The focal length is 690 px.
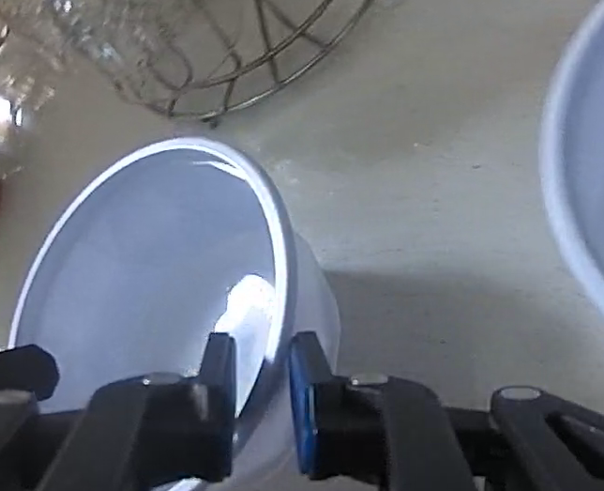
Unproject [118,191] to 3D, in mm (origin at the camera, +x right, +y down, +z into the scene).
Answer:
(-54, -16, 199)

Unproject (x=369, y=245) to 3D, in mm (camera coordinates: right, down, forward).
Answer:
(23, 0, 241)

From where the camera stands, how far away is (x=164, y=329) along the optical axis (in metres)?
0.21

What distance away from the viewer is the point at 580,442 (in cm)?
8.2

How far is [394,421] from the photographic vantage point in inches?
3.52

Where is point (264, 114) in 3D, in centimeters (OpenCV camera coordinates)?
(-1.6, -5.6, 29.3)

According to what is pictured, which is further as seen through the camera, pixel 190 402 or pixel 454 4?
pixel 454 4

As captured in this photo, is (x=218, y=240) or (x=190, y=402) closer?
(x=190, y=402)

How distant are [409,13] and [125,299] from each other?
0.525 ft

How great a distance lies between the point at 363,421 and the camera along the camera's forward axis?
9.9cm

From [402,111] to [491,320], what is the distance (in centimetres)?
8.9

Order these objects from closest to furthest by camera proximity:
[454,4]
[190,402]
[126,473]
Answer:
[126,473] → [190,402] → [454,4]

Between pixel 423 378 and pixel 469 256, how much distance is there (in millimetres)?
42

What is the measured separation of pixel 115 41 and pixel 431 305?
0.16 metres

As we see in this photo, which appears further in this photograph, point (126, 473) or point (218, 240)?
point (218, 240)

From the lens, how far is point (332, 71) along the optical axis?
28.1 cm

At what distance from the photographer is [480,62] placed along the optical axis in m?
0.24

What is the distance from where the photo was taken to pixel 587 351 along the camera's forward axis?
0.19m

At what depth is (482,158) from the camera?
0.23m

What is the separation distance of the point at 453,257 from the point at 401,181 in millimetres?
37

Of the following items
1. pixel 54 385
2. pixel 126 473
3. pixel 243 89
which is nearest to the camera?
pixel 126 473

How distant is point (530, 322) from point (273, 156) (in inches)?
5.12

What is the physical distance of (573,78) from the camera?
0.17 meters
